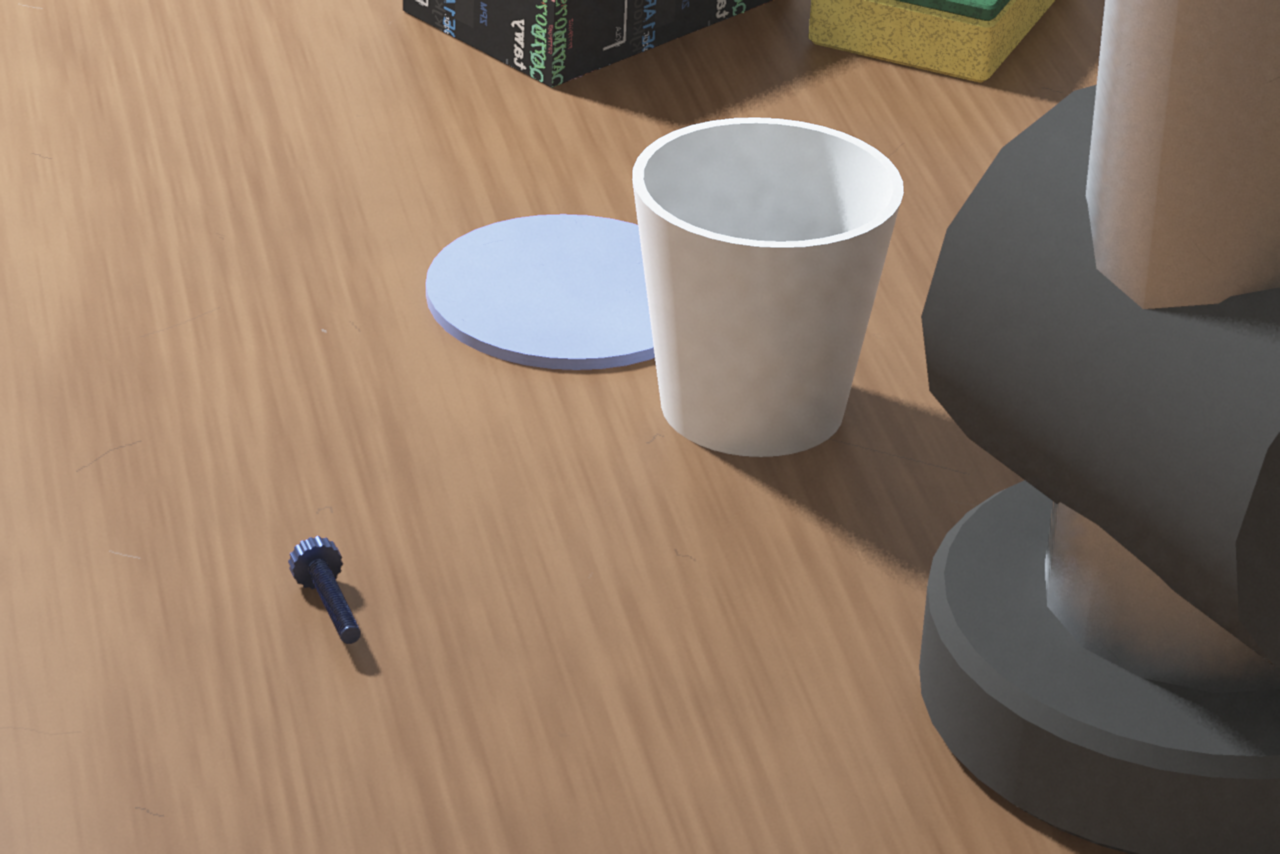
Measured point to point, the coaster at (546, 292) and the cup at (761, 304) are 12.3 cm apart.
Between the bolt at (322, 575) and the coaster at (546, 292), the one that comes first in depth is the bolt.
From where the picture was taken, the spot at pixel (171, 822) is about 88.6 cm away.
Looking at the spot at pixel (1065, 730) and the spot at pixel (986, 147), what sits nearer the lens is the spot at pixel (1065, 730).
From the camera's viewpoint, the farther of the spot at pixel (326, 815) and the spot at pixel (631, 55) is the spot at pixel (631, 55).
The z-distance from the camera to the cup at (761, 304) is 100.3 cm.
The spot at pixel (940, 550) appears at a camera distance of 94.5 cm.
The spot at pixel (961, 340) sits 89.1 cm from the camera.
